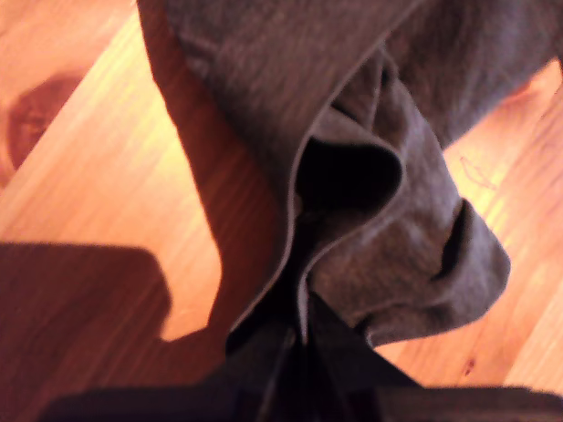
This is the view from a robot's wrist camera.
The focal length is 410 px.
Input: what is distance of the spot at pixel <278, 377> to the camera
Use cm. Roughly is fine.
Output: 9 cm.
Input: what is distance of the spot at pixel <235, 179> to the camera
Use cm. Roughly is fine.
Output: 14 cm.
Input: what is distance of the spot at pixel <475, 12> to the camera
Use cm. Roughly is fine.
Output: 14 cm.
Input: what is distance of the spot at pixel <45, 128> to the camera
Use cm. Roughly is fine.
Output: 13 cm.
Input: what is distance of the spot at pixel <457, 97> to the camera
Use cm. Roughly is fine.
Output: 15 cm.
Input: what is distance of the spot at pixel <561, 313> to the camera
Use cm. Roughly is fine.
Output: 17 cm.
